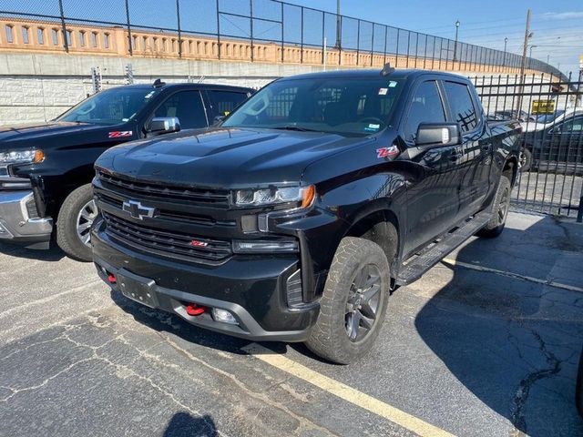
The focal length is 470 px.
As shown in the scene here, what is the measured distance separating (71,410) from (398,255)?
239cm

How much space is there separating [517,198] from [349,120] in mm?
6259

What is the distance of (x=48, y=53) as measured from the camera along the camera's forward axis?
12.6 metres

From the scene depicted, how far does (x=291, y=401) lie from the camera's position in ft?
9.34

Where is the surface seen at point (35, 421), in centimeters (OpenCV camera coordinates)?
(-145, 115, 266)

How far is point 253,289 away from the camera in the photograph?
252 centimetres

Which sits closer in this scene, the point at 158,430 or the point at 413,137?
the point at 158,430

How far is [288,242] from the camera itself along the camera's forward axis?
2.54 m

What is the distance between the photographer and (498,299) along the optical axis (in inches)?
173

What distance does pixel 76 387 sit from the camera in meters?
2.96

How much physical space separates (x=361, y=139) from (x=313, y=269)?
3.61 ft

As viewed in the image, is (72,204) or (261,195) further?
(72,204)

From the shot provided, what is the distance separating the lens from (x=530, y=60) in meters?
56.3

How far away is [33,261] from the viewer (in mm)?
5242

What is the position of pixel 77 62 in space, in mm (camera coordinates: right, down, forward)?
(-5829, -4263, 12844)

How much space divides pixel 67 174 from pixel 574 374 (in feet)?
15.3

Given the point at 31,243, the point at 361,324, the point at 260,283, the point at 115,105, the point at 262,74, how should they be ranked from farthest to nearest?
the point at 262,74 → the point at 115,105 → the point at 31,243 → the point at 361,324 → the point at 260,283

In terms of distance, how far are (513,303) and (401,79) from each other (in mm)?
2273

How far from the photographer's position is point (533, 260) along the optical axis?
18.2 ft

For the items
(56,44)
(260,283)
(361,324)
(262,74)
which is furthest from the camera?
(262,74)

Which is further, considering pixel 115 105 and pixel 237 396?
pixel 115 105

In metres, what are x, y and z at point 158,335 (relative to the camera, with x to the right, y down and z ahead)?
(-1.02, 0.90, 3.61)

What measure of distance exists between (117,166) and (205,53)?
17.5 meters
